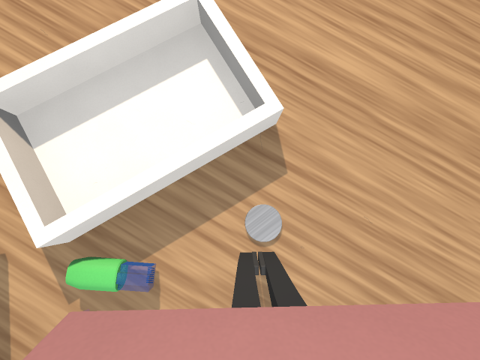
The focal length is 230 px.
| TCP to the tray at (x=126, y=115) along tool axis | 1.9 cm |
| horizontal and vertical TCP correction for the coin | Right 0.4 cm, up 1.6 cm |
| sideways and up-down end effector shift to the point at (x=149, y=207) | Left 5.8 cm, up 2.4 cm |
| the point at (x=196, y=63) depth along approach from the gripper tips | 2.9 cm |
